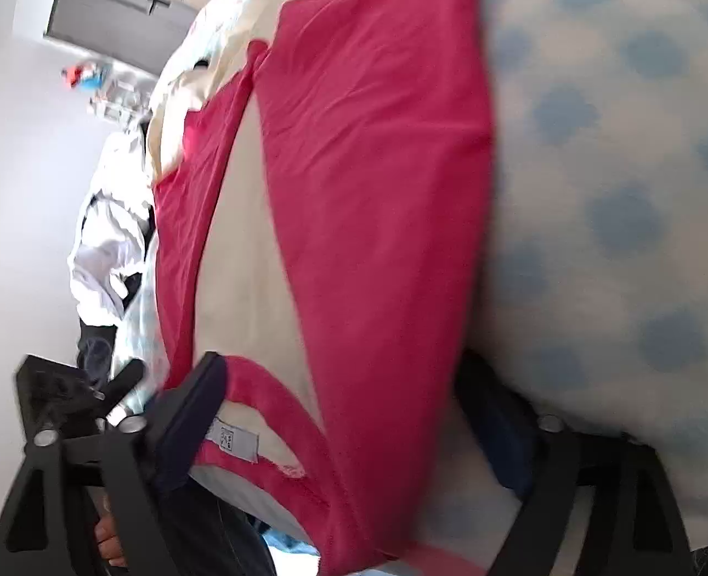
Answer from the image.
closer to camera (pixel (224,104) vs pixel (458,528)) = Pixel (458,528)
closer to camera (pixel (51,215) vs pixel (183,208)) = Pixel (183,208)
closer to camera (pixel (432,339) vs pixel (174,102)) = Pixel (432,339)
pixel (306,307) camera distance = 11.5 cm
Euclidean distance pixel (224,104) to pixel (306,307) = 29.1 cm
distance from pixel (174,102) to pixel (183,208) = 24.6 cm
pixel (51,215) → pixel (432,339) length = 280.6 cm
